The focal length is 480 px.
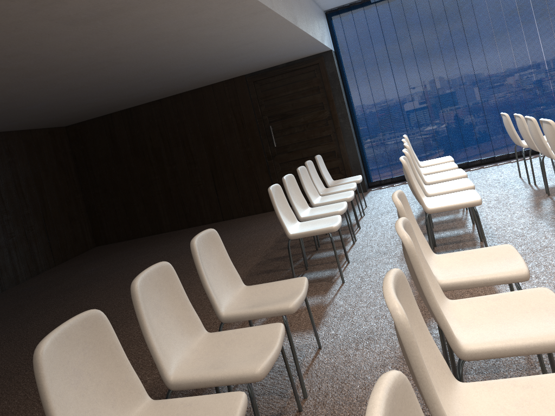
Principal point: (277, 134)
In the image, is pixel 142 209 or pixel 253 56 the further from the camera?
pixel 142 209

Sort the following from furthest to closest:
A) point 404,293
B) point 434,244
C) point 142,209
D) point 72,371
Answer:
1. point 142,209
2. point 434,244
3. point 72,371
4. point 404,293

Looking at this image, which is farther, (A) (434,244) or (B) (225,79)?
(B) (225,79)

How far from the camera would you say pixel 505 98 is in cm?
753

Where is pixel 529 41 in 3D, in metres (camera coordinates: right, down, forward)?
(3.91, -1.44, 7.36)

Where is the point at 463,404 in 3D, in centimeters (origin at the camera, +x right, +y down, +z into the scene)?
(54, 79, 139)

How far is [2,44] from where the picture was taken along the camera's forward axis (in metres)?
3.42

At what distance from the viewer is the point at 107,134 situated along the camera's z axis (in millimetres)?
9155

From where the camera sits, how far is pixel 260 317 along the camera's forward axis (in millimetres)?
2521

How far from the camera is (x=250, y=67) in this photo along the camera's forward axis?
25.3 feet

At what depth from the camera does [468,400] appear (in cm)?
140

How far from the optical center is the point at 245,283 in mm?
4634

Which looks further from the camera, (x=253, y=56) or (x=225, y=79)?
(x=225, y=79)

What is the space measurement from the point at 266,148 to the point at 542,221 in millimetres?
4850

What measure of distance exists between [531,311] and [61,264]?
324 inches

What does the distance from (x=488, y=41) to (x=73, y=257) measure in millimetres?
8119

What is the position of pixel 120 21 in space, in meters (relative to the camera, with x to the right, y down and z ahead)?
(-1.19, -0.85, 3.58)

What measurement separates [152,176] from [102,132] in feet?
4.35

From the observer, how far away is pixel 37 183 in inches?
329

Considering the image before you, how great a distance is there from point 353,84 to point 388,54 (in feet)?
2.47

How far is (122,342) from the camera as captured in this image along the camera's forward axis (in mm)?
3890

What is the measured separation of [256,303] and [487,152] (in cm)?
610

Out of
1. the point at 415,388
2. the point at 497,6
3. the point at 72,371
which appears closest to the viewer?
the point at 72,371
